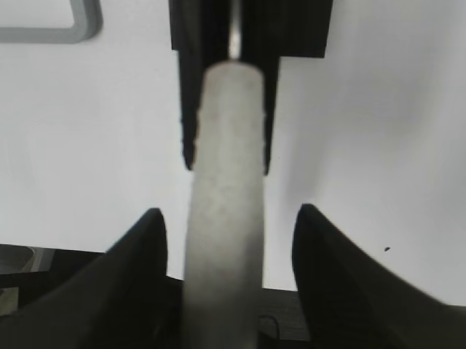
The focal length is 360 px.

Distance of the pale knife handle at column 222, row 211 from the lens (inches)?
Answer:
Around 2.5 inches.
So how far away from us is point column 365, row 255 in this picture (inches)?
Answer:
Around 3.4 inches.
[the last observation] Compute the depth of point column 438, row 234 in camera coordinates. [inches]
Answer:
Around 9.5 inches.
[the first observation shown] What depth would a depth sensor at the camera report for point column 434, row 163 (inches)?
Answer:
Around 8.4 inches.
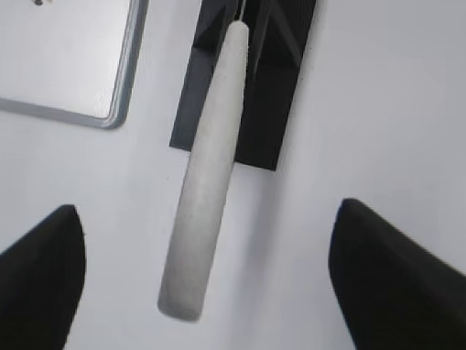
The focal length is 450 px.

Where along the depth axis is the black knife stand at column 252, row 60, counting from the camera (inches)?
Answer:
Around 7.8 inches.
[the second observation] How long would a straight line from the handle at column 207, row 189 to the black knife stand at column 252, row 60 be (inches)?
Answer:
Around 2.4 inches.
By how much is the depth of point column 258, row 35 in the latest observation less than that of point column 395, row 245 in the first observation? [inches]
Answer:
2.2 inches.
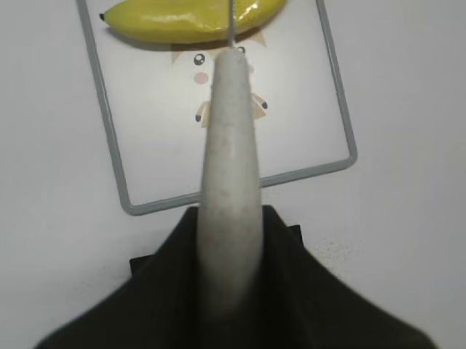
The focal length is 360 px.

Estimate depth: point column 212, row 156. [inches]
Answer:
Around 4.0 inches.
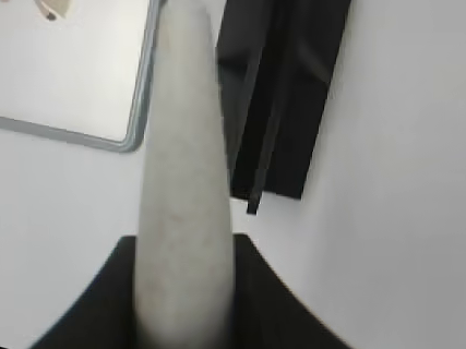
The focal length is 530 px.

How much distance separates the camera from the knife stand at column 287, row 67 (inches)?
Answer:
Around 9.3 inches.
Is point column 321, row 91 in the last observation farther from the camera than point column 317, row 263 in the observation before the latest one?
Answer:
Yes.
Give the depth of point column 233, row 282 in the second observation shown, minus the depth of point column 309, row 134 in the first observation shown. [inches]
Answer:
4.8 inches.
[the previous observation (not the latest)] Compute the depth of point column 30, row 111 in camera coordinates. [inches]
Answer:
Around 12.4 inches.
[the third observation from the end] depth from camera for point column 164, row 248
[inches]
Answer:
Around 13.0 inches.
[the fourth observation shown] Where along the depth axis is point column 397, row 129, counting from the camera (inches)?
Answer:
Around 14.0 inches.
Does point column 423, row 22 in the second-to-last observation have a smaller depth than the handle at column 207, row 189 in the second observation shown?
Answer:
No.
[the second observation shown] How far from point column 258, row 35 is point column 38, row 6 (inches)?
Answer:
Around 7.8 inches.
